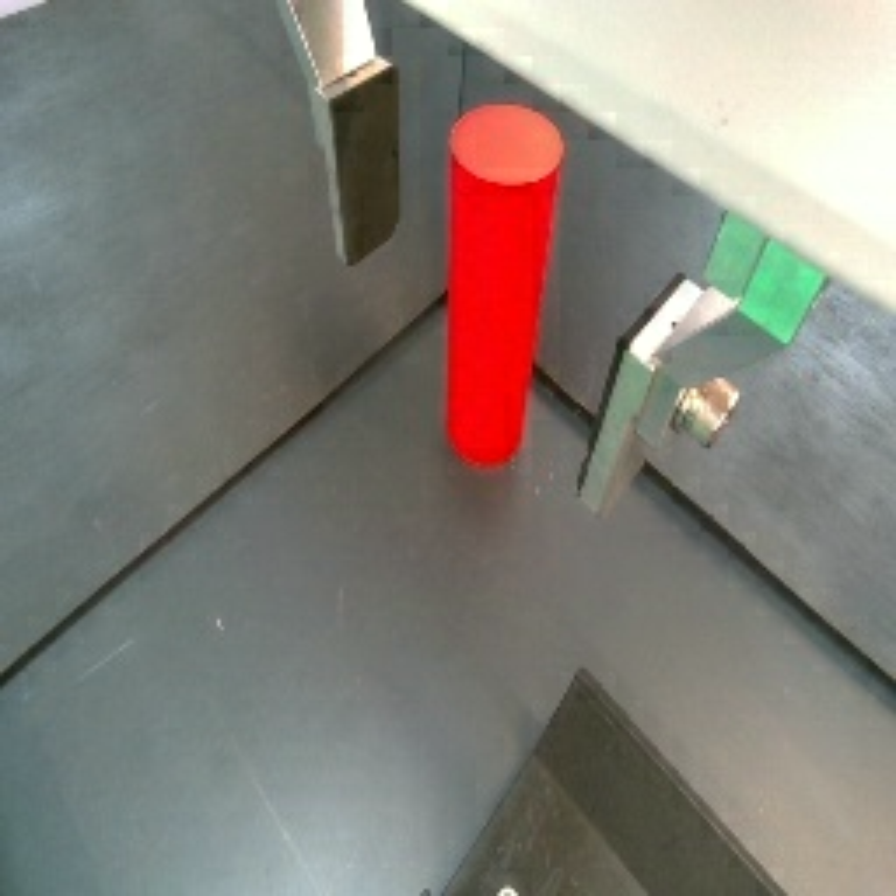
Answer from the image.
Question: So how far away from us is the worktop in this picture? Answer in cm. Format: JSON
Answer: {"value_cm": 28.6}

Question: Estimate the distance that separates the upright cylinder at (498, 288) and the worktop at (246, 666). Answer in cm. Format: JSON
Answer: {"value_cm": 19.4}

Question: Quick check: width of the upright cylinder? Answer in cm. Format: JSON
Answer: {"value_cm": 4.7}

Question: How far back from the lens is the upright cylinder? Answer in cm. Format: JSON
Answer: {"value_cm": 25.8}

